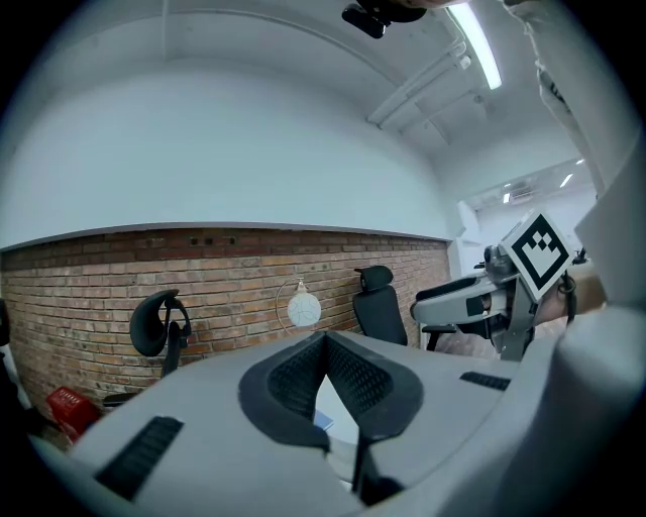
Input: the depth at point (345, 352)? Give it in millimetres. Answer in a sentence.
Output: Relative to the camera, point (345, 352) sits at a depth of 82 millimetres.
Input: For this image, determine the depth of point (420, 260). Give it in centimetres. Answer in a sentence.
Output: Measured from the camera, point (420, 260) is 163.0 centimetres away.
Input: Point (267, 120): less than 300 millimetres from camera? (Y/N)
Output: N
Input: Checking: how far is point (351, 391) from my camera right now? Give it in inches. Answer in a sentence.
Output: Measured from the camera, point (351, 391) is 2.9 inches away.
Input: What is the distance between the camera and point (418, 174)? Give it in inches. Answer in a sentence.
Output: Along the camera's viewing axis, point (418, 174) is 68.7 inches out.
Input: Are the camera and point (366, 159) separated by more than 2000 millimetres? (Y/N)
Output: N
